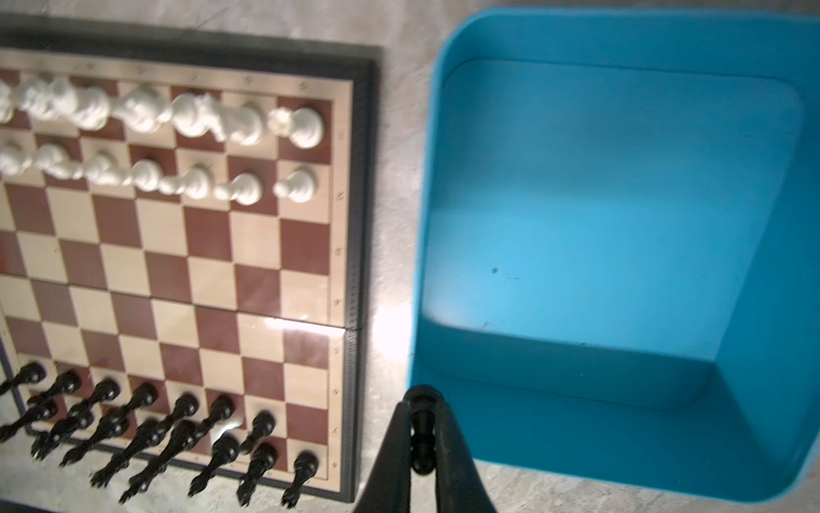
1. Pulled directly away from the camera, would the pawn-row square lead the way ahead of the black pawn?
yes
2. Lowering the maximum range of a depth filter until one of the black pawn or the pawn-row square is dropped, which goes first?
the pawn-row square
